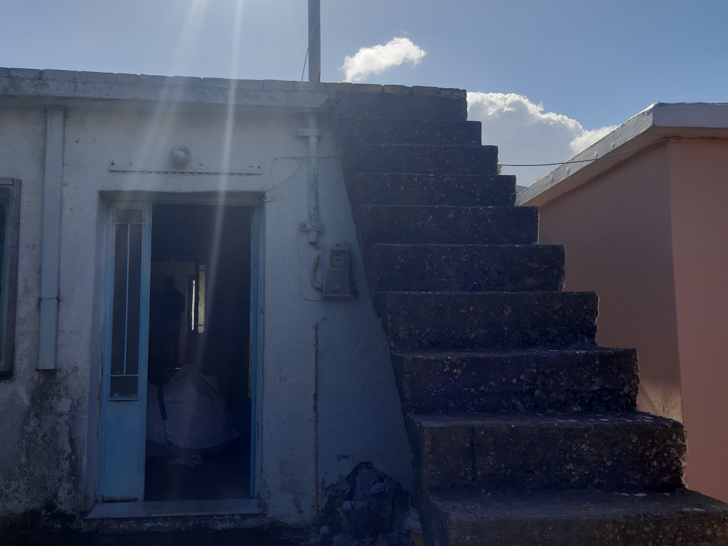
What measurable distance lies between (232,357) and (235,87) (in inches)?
175

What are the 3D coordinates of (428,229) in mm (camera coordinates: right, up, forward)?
(387, 264, 3441)

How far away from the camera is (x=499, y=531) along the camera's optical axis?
6.69 feet

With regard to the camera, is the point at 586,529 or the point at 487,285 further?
the point at 487,285

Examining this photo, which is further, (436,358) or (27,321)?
(27,321)

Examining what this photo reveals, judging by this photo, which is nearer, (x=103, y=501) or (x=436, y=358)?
(x=436, y=358)

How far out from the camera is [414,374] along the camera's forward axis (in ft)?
8.53

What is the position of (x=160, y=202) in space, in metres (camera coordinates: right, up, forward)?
(-1.55, 0.53, 4.19)

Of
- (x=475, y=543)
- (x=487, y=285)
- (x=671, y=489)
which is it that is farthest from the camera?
(x=487, y=285)

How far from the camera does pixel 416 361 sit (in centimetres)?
259

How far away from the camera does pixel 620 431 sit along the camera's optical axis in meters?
2.41

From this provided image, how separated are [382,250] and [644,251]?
2.29 meters

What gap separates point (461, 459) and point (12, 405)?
126 inches

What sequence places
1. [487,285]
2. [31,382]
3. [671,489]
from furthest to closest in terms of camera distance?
[31,382]
[487,285]
[671,489]

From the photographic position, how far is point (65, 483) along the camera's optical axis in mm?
3810

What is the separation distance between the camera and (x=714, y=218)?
404 cm

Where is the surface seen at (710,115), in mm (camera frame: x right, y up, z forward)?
(2300, 1055, 3870)

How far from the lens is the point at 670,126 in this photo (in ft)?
12.6

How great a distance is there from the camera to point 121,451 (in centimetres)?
404

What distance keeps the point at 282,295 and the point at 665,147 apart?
9.50 feet

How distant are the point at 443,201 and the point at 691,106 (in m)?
1.79

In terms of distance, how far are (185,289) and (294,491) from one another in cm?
530

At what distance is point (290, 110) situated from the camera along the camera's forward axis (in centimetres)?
416
